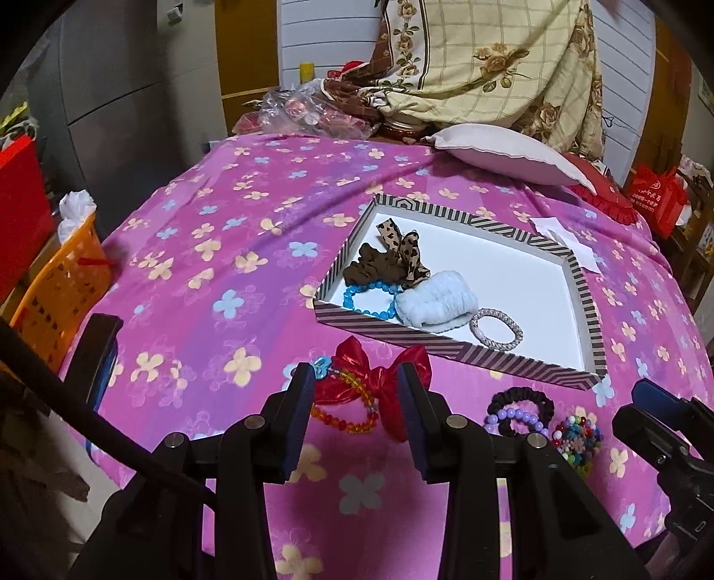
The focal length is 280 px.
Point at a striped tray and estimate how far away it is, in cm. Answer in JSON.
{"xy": [446, 350], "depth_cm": 24.4}
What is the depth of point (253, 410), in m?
0.218
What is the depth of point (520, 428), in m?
0.206
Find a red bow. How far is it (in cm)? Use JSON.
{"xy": [379, 379], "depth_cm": 22.3}
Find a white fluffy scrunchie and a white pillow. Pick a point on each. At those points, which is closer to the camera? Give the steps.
White fluffy scrunchie: pixel (435, 304), depth ~ 26.0 cm
White pillow: pixel (504, 152), depth ~ 45.2 cm
Compare the depths: 26.0 < 45.2
Closer: white fluffy scrunchie
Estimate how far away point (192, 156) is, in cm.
128.9
